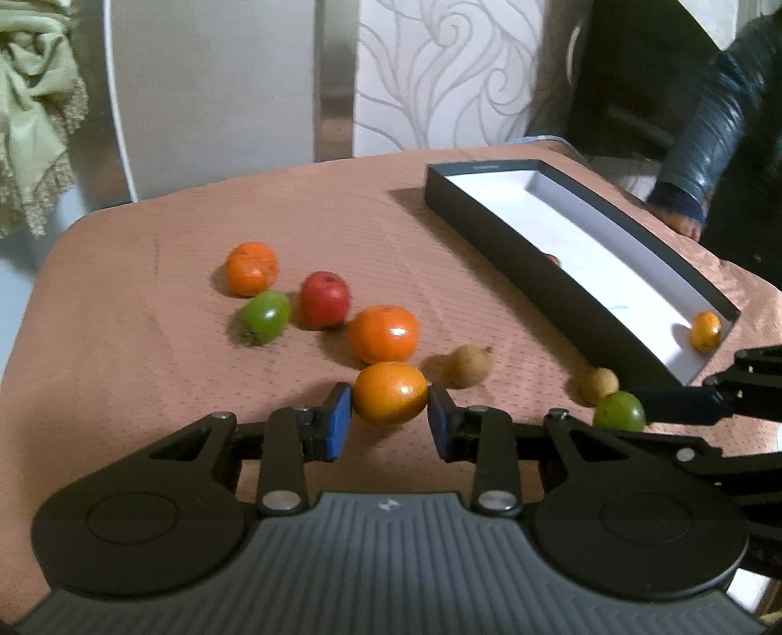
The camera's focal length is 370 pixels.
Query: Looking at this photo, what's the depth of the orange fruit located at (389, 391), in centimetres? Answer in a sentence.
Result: The depth of the orange fruit located at (389, 391) is 14.6 cm.
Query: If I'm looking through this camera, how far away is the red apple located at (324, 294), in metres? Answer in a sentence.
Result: From where the picture was taken, the red apple located at (324, 294) is about 0.214 m away.
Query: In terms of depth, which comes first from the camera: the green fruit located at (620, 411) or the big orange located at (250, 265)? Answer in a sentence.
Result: Measured from the camera, the closer of the green fruit located at (620, 411) and the big orange located at (250, 265) is the green fruit.
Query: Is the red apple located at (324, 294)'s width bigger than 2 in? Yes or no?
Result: no
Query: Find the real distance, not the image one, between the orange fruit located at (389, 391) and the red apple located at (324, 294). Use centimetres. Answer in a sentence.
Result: As the crow flies, the orange fruit located at (389, 391) to the red apple located at (324, 294) is 8.9 cm.
